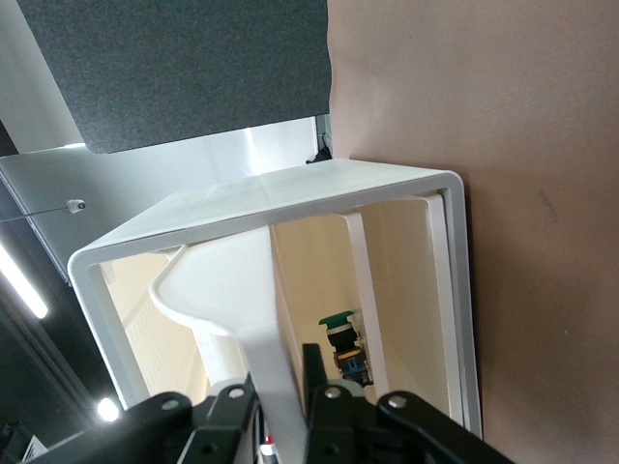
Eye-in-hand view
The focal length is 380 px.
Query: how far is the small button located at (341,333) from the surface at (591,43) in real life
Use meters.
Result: 0.308 meters
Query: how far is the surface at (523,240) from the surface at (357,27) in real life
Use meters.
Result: 0.342 meters
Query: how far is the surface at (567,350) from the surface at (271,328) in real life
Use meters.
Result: 0.193 meters
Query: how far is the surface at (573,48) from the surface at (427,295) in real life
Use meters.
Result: 0.221 meters
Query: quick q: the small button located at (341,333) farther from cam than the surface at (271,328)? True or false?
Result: true
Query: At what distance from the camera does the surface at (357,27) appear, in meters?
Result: 0.451 meters
